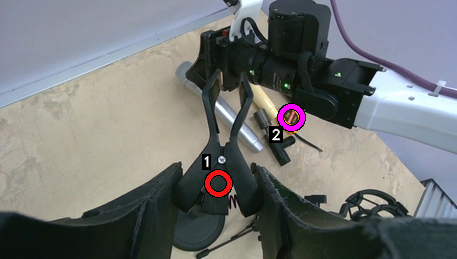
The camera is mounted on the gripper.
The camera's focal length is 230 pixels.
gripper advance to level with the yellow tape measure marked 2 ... 30.0 cm
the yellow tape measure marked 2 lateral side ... right
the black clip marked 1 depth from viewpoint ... 12.1 cm
